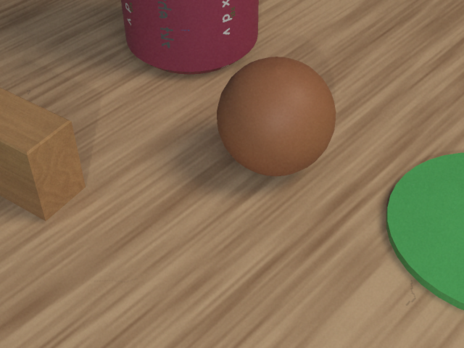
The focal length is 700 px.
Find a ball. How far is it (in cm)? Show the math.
Position in the image: (276, 116)
Edge pixels: (276, 56), (276, 175)
Apparent span = 175 − 56 = 119 px
Actual span ≈ 5.3 cm
Depth = focal length × actual span ÷ apparent span = 700 × 5.3 ÷ 119 = 31.2 cm
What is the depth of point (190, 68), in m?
0.384
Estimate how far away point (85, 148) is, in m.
0.350
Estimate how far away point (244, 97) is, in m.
0.301
